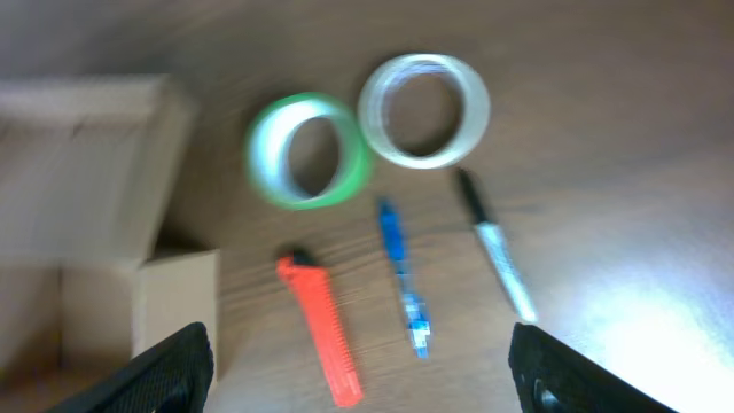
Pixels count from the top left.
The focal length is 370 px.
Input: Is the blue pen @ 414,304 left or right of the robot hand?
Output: Right, judging by the image.
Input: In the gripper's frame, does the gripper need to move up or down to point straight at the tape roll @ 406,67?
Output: The gripper should go up.
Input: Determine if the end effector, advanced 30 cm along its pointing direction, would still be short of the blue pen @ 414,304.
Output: no
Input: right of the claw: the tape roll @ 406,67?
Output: yes
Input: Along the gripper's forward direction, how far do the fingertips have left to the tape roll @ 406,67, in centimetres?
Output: 26 cm in the pointing direction.
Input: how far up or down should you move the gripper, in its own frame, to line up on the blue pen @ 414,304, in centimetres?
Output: Move 14 cm down.
